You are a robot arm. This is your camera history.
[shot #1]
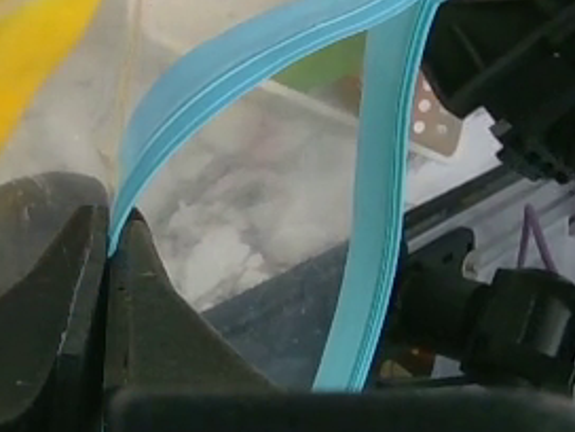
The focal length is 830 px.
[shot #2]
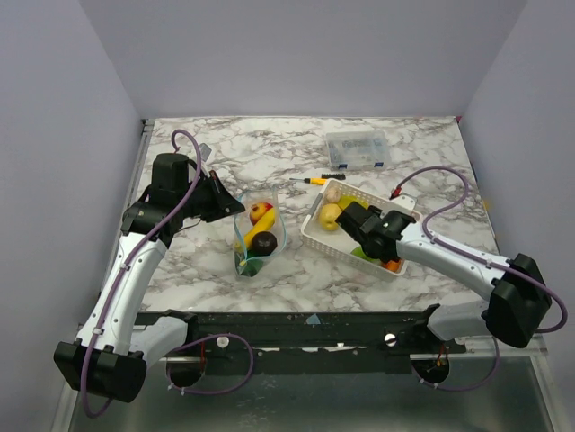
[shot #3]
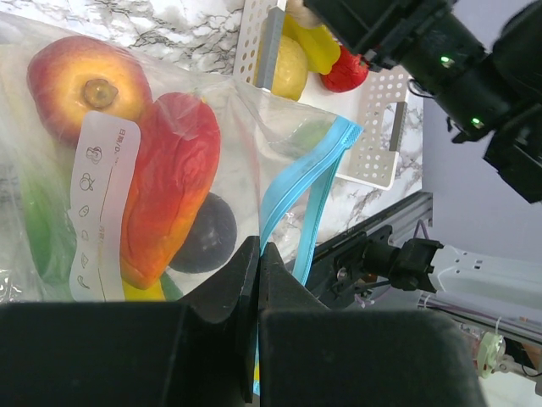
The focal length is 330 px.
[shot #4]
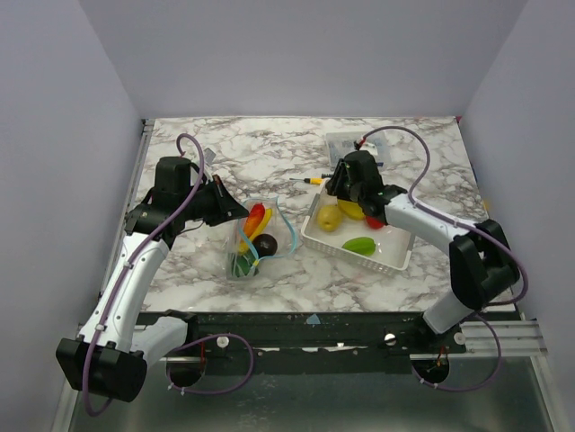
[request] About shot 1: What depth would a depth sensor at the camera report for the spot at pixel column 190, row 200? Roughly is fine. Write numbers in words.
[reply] Fifty centimetres
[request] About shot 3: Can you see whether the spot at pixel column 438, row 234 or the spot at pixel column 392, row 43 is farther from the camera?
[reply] The spot at pixel column 438, row 234
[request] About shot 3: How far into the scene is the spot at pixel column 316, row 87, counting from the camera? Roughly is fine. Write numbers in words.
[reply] Forty-nine centimetres
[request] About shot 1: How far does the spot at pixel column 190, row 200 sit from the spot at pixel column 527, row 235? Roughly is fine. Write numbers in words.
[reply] Forty-five centimetres
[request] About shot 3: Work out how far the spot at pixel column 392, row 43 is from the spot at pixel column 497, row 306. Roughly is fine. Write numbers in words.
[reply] Seventy-seven centimetres
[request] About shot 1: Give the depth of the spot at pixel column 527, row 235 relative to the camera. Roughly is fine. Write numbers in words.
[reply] Eighty-four centimetres
